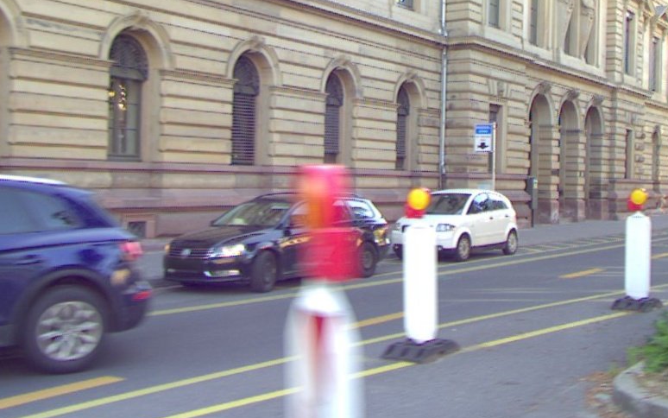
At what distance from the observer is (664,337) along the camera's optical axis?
6.73m

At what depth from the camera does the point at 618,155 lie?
126 ft

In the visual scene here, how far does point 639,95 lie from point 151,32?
2968cm

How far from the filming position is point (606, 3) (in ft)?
122

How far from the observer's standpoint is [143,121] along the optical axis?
17303mm

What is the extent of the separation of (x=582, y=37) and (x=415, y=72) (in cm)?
1407

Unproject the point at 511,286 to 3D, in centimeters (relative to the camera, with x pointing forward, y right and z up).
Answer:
(1202, 249, -104)

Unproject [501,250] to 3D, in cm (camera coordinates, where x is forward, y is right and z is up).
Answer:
(1810, 356, -83)

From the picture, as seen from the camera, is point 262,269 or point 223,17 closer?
point 262,269

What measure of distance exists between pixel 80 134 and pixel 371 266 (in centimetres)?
584

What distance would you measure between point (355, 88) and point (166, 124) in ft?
22.8

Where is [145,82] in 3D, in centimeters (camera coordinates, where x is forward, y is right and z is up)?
(1723, -385, 249)

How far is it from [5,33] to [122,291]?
8373 mm

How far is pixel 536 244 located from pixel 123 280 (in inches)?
537

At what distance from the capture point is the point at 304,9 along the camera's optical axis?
20.8m

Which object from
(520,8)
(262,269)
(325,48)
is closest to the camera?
(262,269)

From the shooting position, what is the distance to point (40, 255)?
278 inches

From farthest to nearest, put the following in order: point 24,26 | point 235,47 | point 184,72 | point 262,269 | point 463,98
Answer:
point 463,98, point 235,47, point 184,72, point 24,26, point 262,269

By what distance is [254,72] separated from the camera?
19945 millimetres

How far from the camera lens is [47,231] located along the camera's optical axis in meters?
7.05

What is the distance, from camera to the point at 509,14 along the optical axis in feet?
94.5

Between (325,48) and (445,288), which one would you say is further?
(325,48)

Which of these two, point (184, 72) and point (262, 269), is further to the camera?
point (184, 72)
